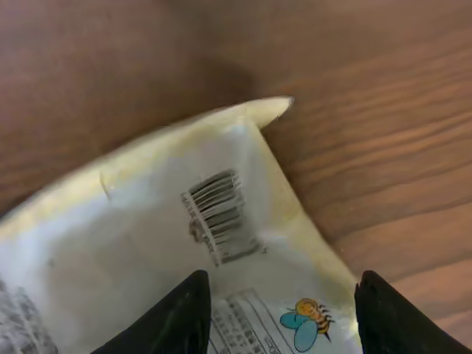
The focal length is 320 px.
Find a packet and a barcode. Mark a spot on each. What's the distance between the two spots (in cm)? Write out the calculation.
Packet: pixel (181, 206), depth ~ 12.6 cm
Barcode: pixel (215, 198), depth ~ 12.6 cm
Gap across the image ~ 1.4 cm
Depth gap = 12.6 - 12.6 = 0.0 cm
Straight-line distance = sqrt(gap across the image**2 + depth gap**2) = sqrt(1.4**2 + 0.0**2) = 1.4 cm
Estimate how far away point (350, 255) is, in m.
0.138
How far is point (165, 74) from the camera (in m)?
0.139
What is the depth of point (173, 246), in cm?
12.5
